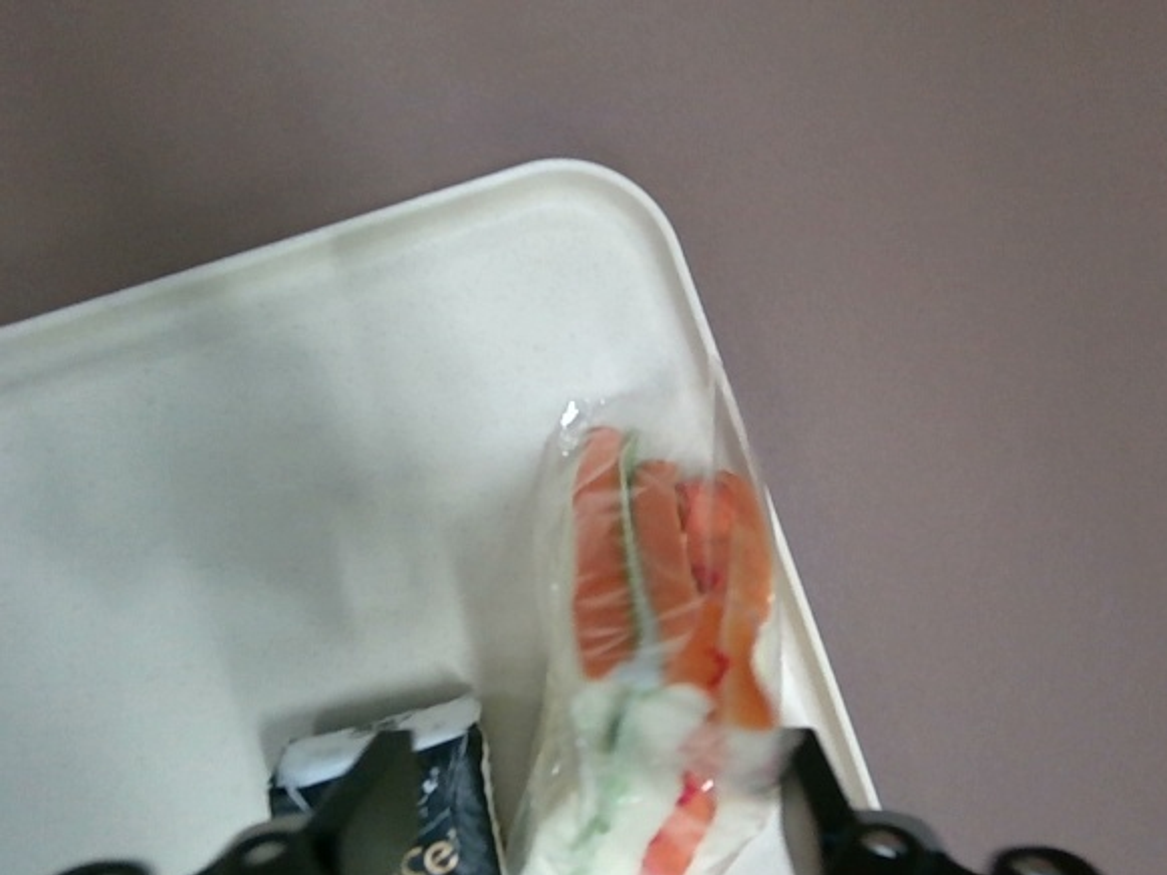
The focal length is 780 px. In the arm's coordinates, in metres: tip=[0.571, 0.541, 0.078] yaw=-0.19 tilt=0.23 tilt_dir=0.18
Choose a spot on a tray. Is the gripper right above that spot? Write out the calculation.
Tray: pixel (270, 450)
Going straight down, the gripper lands at: (602, 747)
Gap right in the picture ≈ -0.081 m
Gap up in the picture ≈ 0.062 m
Picture right, in the arm's axes = (cos(yaw), sin(yaw)) = (cos(-0.19), sin(-0.19)) = (0.982, -0.189)
Picture up, in the arm's axes = (-sin(yaw), cos(yaw)) = (0.189, 0.982)
Move = gap right * picture right + gap up * picture up = -0.081 * (0.982, -0.189) + 0.062 * (0.189, 0.982) = (-0.068, 0.076) m
New position = tip + move = (0.571, 0.541) + (-0.068, 0.076) = (0.503, 0.617) m
Length of the move = sqrt((-0.068)^2 + 0.076^2) = 0.102 m
Lined up (within 0.02 m)? 0.102 >= 0.02, so no
